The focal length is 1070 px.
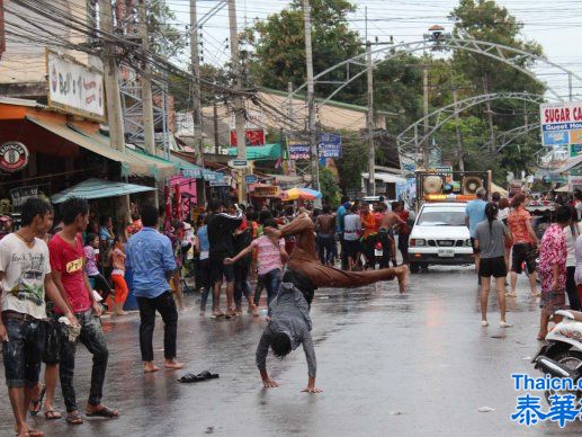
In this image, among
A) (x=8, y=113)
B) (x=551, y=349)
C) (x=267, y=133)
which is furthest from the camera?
(x=267, y=133)

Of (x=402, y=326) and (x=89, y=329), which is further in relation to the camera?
(x=402, y=326)

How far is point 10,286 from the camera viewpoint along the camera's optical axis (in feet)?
29.4

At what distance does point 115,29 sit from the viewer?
25244 mm

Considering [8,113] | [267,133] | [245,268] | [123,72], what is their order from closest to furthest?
[245,268], [8,113], [123,72], [267,133]

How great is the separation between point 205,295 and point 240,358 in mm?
5974

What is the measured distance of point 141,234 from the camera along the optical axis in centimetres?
1246

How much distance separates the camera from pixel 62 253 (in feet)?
32.1

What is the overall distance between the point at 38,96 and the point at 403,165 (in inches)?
1946

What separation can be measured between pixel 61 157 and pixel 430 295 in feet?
40.2

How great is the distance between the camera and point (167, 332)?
12497 mm

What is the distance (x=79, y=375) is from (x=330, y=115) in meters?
61.0

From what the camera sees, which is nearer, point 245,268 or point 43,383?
point 43,383

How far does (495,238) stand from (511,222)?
16.5ft

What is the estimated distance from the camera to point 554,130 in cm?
4520

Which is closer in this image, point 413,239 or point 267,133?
point 413,239

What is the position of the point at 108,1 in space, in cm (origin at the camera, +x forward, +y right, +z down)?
(2415, -409, -487)

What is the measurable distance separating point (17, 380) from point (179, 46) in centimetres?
3302

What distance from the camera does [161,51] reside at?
147 ft

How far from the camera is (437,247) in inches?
1090

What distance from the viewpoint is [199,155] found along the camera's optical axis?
34604 millimetres

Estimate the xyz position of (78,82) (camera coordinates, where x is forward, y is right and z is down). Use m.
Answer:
(27.26, -5.39, -3.44)

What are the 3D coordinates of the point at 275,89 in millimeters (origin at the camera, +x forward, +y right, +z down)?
(71770, -1053, -8618)
